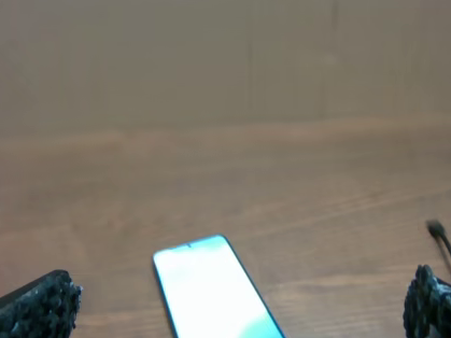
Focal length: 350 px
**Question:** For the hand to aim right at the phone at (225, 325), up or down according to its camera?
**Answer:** down

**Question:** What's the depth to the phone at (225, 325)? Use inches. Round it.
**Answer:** 11in

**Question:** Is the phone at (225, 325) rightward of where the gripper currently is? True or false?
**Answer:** false

